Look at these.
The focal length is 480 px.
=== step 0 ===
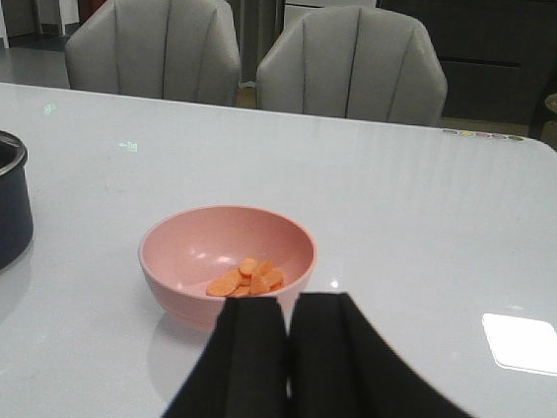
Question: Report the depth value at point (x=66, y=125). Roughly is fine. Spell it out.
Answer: Seven hundred fifty-nine millimetres.

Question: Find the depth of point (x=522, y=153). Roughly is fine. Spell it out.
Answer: Seven hundred seventy-nine millimetres.

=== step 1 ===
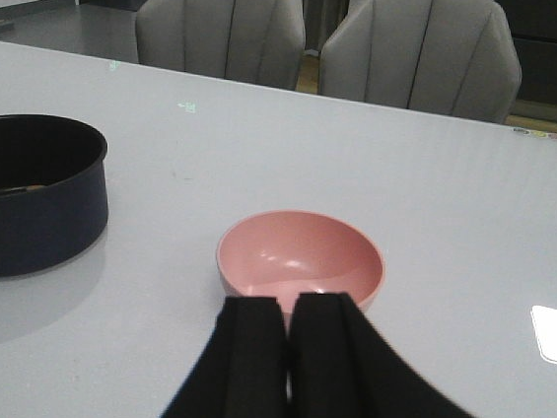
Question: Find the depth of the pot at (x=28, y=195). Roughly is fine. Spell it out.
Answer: Three hundred eighty-four millimetres.

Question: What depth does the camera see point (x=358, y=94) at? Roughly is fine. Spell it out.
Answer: One thousand two hundred forty-six millimetres.

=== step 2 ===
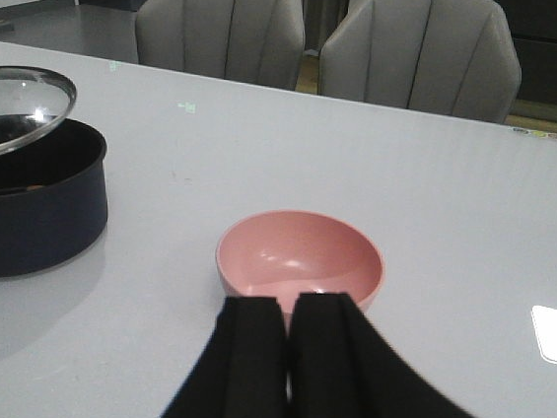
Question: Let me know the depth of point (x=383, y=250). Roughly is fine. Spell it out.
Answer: Five hundred one millimetres.

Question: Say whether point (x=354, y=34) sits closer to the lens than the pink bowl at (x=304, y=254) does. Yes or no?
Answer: No.

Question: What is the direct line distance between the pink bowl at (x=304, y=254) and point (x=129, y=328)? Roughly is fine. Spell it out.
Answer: One hundred sixty-two millimetres.

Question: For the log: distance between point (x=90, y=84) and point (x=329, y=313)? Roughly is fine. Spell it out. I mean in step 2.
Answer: Eight hundred fifty-one millimetres.

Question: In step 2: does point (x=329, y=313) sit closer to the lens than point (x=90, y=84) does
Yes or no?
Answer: Yes.

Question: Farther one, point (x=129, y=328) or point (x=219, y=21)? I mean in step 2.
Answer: Point (x=219, y=21).

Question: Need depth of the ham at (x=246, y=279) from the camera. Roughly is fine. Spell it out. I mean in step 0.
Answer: Four hundred eight millimetres.

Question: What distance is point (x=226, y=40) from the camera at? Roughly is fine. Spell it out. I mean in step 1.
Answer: One thousand three hundred fifty-nine millimetres.

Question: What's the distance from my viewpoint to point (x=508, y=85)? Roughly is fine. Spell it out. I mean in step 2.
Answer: One thousand eighty-seven millimetres.

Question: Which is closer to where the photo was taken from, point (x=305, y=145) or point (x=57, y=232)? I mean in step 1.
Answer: Point (x=57, y=232).

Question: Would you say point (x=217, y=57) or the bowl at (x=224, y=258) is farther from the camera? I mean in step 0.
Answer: Point (x=217, y=57).

